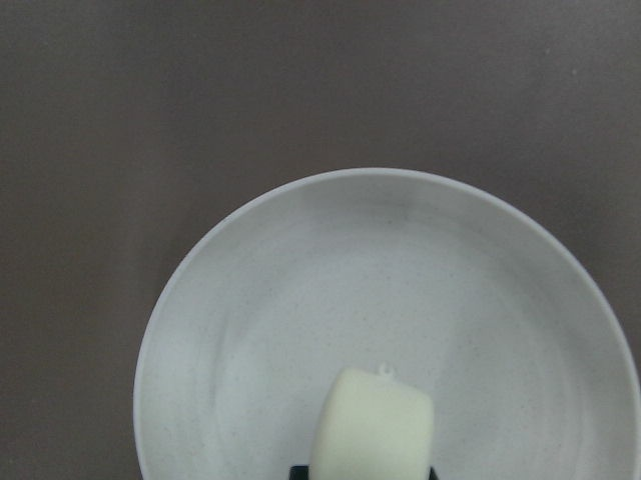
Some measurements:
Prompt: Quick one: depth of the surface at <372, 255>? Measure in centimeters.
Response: 19.9 cm

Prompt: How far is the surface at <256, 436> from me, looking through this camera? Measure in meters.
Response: 0.203 m

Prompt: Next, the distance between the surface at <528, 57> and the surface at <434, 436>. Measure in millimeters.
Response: 166 mm

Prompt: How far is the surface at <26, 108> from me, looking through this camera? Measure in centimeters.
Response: 23.3 cm

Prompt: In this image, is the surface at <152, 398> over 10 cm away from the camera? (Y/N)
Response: Y

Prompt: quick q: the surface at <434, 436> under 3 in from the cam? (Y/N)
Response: N

